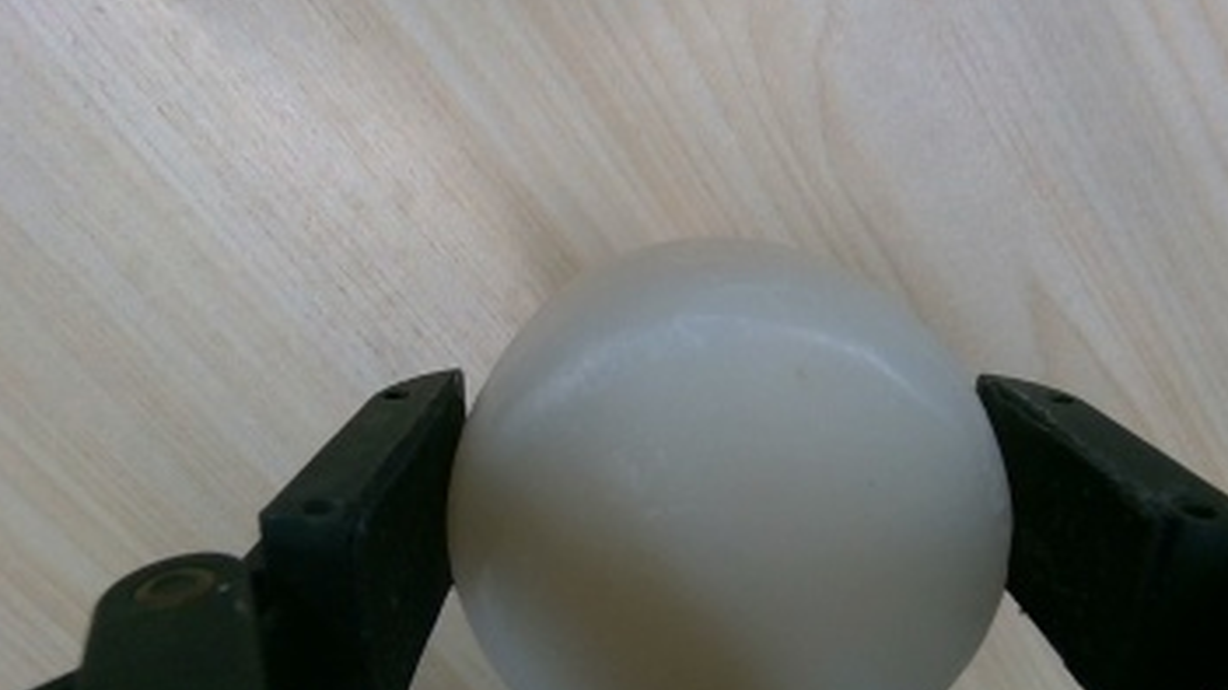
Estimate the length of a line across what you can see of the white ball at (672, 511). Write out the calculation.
Physical span ≈ 5.9 cm
Edge pixels: (449, 511), (1005, 511)
Apparent span = 1005 − 449 = 556 px
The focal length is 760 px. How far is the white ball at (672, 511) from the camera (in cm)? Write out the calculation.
Depth = focal length × physical span ÷ apparent span = 760 × 5.9 ÷ 556 = 8.1 cm
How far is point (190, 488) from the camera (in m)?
0.16
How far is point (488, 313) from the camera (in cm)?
15.2
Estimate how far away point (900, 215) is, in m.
0.15
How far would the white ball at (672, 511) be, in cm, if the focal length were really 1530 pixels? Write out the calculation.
Depth = focal length × physical span ÷ apparent span = 1530 × 5.9 ÷ 556 = 16.2 cm
